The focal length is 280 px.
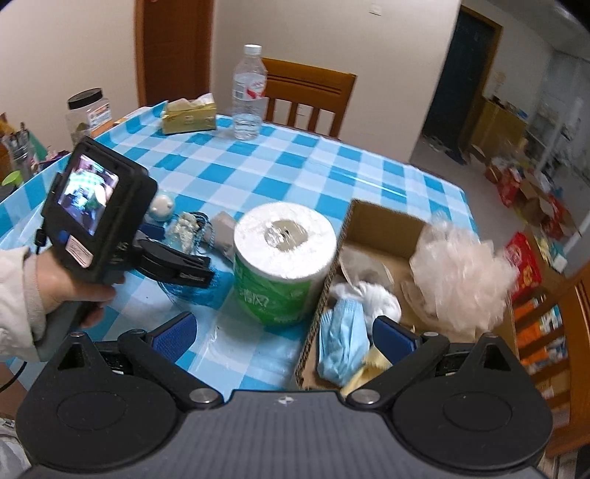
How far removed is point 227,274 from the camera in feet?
1.102

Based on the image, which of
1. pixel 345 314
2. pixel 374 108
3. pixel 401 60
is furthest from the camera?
pixel 374 108

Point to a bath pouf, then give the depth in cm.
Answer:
[461, 273], 23.5 cm

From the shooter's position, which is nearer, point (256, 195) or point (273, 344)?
point (273, 344)

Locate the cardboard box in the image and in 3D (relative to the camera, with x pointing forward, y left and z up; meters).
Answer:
(372, 221), at (0.356, -0.116, 0.042)

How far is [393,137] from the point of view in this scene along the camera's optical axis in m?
1.873

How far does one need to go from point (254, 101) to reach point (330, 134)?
456 millimetres

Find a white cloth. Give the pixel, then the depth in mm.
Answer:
(376, 299), 272 mm

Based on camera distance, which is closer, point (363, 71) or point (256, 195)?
point (256, 195)

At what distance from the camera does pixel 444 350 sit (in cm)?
8.2

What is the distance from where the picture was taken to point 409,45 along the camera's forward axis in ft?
4.391

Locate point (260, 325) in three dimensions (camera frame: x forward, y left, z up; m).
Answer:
(0.296, 0.029, -0.080)

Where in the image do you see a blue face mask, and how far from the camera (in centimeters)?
[343,343], 24.6 centimeters

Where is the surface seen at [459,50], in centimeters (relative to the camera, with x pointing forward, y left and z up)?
(223.8, -219.6, 257.0)

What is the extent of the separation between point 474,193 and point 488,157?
3.699ft

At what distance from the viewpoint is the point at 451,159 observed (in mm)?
2614

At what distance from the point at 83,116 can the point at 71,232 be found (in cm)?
50.9

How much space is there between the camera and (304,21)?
143.1 centimetres

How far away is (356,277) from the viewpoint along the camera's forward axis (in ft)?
0.957

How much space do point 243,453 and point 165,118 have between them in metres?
0.666

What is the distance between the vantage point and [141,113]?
1.949ft
